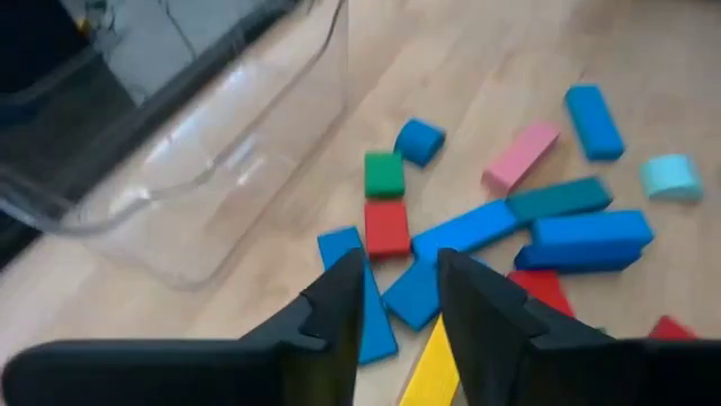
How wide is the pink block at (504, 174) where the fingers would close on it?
About 0.9 in
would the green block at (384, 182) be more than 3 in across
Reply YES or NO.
NO
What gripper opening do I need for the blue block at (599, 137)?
About 1.2 in
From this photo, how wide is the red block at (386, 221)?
About 1.1 in
